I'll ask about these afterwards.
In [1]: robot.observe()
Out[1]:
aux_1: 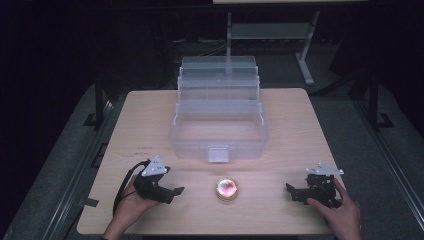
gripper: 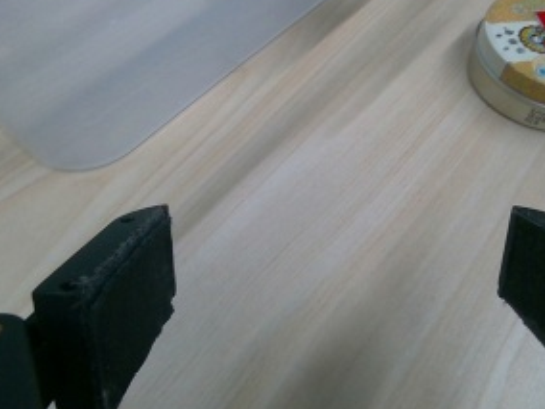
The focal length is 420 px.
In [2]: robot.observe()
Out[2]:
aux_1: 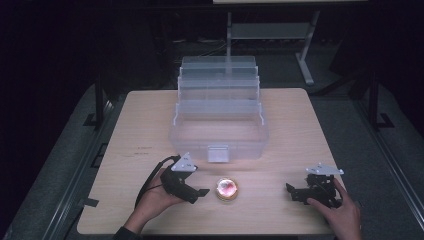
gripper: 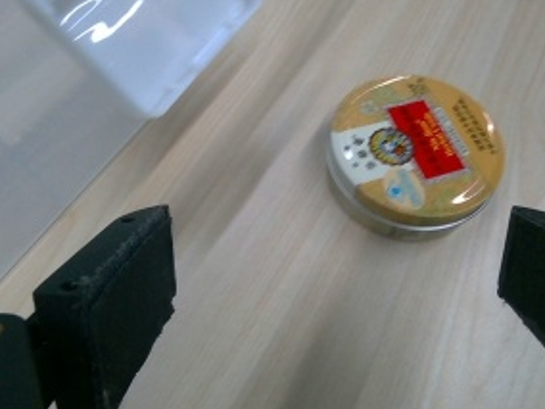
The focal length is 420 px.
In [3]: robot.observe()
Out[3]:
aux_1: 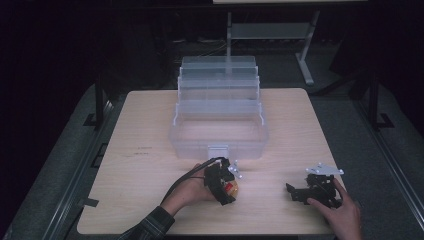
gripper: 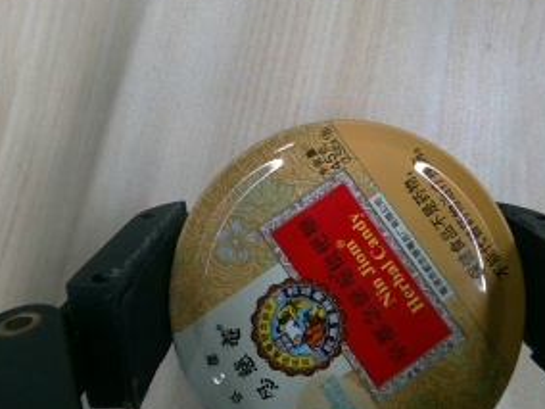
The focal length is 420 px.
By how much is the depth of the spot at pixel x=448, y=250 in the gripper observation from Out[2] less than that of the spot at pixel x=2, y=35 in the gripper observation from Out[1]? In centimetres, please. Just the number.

4.9

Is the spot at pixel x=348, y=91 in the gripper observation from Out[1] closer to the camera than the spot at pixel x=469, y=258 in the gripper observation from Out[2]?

no

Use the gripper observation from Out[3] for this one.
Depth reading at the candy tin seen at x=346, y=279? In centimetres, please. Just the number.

7.4

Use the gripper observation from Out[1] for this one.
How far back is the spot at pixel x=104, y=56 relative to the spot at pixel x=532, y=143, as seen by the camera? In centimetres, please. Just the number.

3.3

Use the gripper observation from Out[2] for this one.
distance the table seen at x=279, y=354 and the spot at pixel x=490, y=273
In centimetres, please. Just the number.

9.0

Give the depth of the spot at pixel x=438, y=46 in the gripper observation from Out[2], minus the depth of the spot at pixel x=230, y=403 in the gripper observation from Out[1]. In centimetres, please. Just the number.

8.8

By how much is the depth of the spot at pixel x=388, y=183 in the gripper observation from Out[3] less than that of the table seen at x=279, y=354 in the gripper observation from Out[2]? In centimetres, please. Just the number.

7.5

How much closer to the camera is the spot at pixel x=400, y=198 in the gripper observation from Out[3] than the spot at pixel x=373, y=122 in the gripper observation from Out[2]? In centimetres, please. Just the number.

9.3

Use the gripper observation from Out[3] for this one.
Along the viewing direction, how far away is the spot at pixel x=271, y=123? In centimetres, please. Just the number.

11.4

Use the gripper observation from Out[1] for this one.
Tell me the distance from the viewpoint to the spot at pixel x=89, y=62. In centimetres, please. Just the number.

20.4

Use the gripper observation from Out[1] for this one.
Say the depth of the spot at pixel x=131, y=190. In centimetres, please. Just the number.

16.9

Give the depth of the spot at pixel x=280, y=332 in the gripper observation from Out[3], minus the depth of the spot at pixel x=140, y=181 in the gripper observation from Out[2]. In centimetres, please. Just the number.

-10.9

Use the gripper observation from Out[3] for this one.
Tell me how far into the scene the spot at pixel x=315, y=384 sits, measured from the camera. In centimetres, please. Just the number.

7.2

